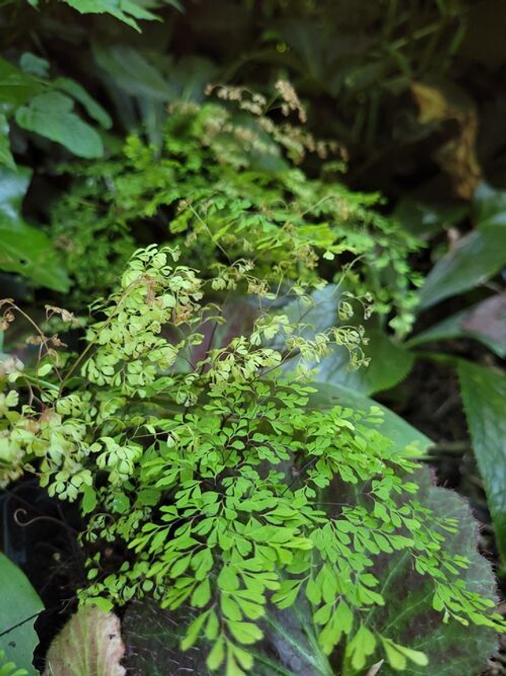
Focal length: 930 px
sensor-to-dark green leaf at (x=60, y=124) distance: 22.6 inches.
